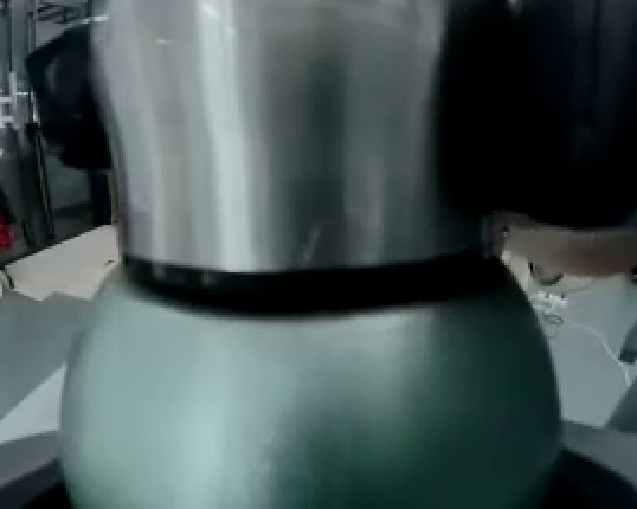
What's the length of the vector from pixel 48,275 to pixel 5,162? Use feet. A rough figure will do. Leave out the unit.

4

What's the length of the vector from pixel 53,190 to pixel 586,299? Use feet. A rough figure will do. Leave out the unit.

17

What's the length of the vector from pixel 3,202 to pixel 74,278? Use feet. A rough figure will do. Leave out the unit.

3

